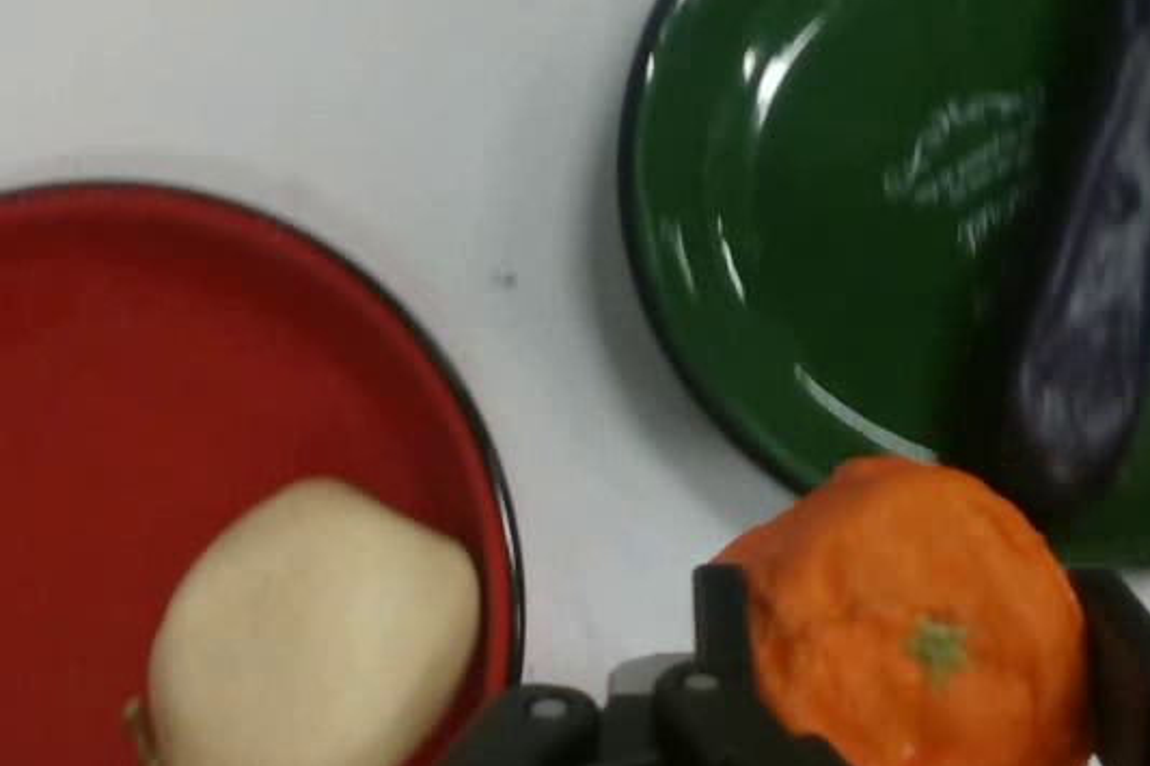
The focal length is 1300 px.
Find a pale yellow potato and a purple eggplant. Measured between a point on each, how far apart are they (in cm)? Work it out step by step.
Pale yellow potato: at (303, 657), depth ≈ 29.4 cm
Purple eggplant: at (1114, 203), depth ≈ 32.2 cm
Offset across the image ≈ 21.8 cm
Depth offset = 32.2 − 29.4 = 2.8 cm
Straight-line distance = √(offset across the image² + depth offset²) = √(21.8² + 2.8²) = 22.0 cm
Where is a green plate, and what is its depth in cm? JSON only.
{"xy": [864, 203], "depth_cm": 36.4}
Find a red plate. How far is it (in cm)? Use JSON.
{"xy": [132, 419], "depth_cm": 37.1}
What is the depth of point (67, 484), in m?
0.37
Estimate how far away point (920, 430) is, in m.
0.35
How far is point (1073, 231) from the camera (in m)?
0.32
